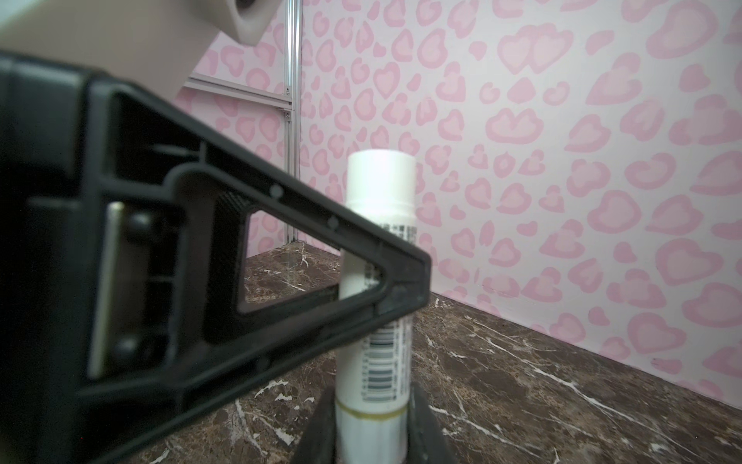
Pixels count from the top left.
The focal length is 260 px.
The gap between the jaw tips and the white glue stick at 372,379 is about 22 mm.
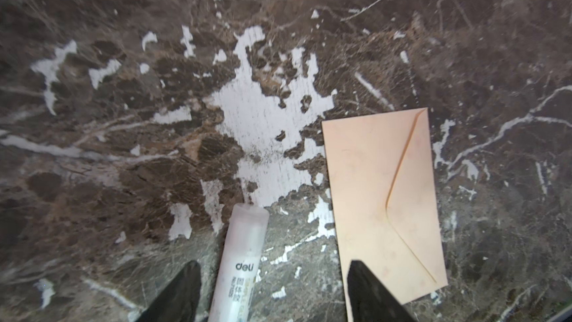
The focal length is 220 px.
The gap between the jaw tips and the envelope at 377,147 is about 145 mm.
